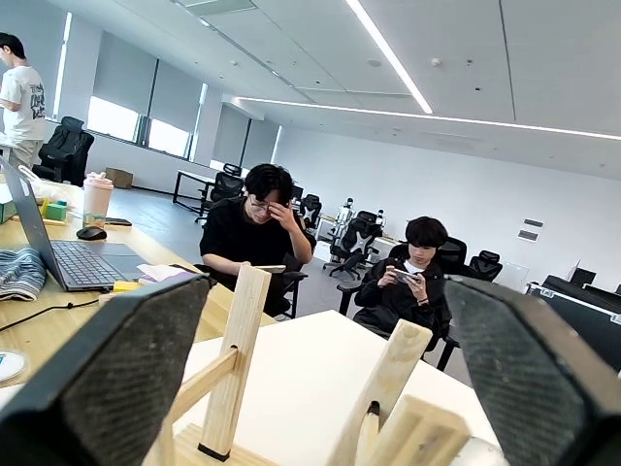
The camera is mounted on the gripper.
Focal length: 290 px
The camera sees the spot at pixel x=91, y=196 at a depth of 114.1 cm.
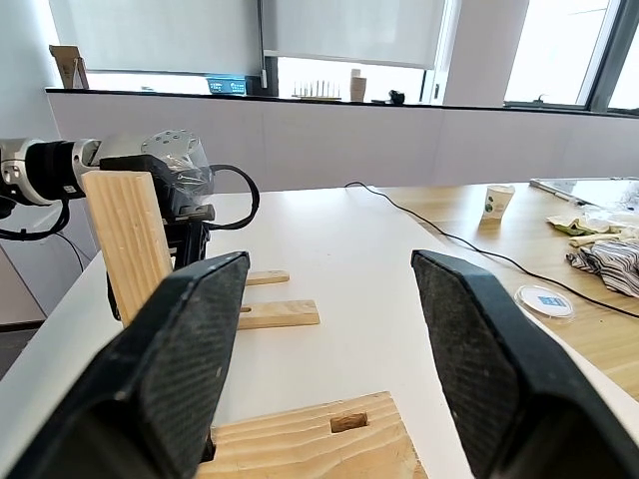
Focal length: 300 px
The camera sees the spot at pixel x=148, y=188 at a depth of 19.7 cm.
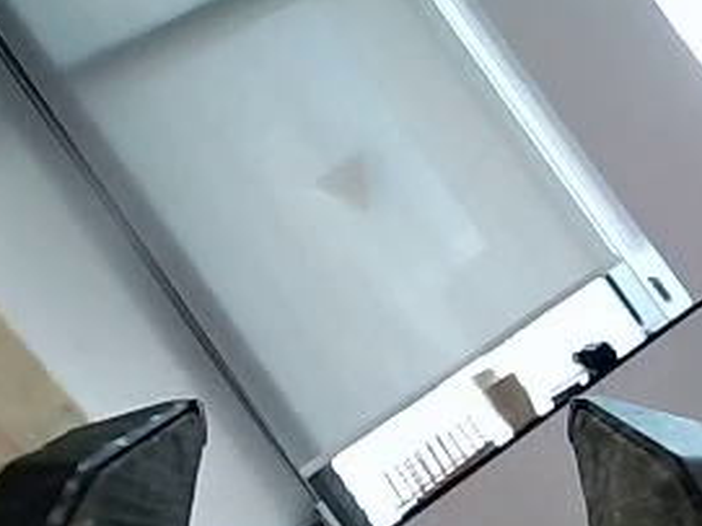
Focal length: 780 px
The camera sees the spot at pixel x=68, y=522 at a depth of 6.4 cm.
